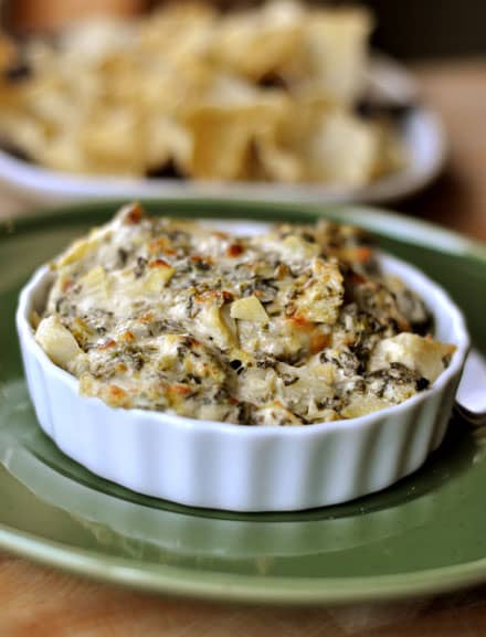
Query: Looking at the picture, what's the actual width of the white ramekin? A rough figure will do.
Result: It measures about 4 in.
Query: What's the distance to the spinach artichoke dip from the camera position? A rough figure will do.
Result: Depth: 15 in.
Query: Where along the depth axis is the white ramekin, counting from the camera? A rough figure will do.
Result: 14 in.
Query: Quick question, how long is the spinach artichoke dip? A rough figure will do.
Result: I'd put the spinach artichoke dip at 5 in.
